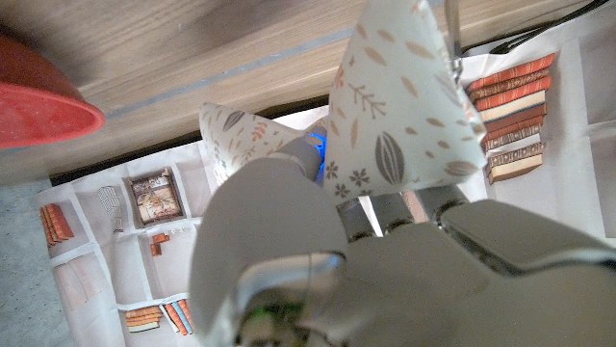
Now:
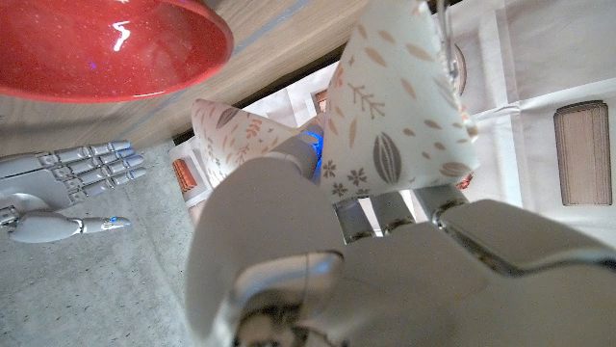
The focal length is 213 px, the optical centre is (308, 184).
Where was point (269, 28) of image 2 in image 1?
[168, 96]
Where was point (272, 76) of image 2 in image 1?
[183, 130]
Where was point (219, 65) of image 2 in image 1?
[92, 127]
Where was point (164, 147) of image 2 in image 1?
[33, 187]
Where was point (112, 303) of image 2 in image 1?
out of view
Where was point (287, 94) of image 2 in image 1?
[198, 148]
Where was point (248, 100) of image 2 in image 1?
[156, 148]
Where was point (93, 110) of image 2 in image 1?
out of view
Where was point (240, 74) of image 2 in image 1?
[141, 126]
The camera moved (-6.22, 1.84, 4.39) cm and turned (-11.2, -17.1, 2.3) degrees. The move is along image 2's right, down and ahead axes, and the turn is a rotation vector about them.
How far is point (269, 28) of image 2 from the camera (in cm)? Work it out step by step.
Same point in image 1: (168, 96)
Lens distortion: small, but non-square pixels can throw off triangulation
Depth ≈ 29.1 cm
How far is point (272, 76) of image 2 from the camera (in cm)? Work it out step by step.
Same point in image 1: (183, 130)
Lens distortion: small, but non-square pixels can throw off triangulation
Depth ≈ 49.8 cm
